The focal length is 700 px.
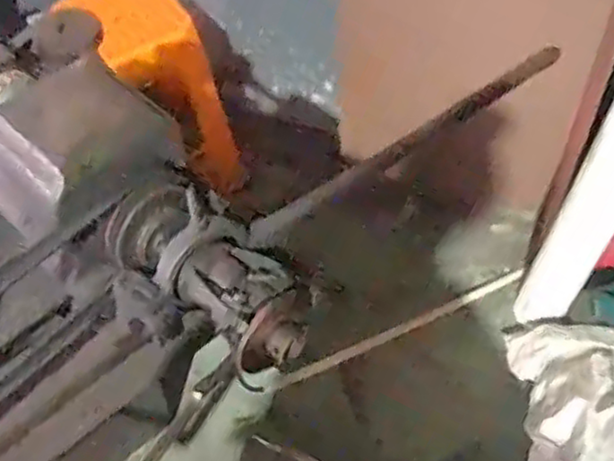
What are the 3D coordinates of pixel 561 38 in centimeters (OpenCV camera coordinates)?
(61.4, -45.1, 185.5)

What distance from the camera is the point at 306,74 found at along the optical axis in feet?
6.760

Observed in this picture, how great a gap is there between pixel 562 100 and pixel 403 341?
0.711m

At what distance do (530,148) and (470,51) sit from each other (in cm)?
29.8

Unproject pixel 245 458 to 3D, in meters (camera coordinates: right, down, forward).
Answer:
(-0.138, 0.507, 1.474)

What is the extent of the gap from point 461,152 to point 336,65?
1.388ft

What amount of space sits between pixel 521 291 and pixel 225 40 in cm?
106.7

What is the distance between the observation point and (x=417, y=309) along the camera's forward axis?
5.776 ft

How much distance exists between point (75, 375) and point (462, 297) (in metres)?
1.137

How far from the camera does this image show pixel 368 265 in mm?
1814

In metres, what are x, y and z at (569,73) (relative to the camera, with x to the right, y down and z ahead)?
(0.633, -0.366, 1.840)

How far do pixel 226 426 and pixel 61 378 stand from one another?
2.354 feet

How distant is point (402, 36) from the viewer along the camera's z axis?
6.507ft

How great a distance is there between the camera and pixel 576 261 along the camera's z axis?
151.4 centimetres

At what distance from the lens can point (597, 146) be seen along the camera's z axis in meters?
1.312

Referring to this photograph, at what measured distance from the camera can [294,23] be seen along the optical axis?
2007 millimetres

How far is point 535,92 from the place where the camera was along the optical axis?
1830mm

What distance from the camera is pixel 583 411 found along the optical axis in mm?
1268
